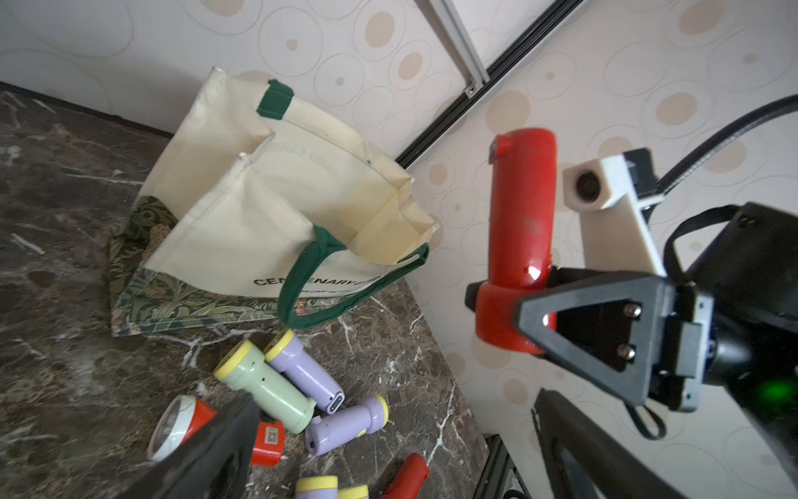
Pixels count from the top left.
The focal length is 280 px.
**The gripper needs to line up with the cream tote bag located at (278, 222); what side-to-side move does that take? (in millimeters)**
From here, 90mm left.

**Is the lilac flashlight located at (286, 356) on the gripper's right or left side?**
I'm going with left.

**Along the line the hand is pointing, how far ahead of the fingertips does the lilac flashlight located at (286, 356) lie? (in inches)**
It's 7.7in.

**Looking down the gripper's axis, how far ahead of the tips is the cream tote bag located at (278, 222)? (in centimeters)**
That'd be 13.9cm.

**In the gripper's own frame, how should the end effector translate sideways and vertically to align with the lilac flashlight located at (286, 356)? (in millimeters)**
Shift 137mm left and 184mm down.

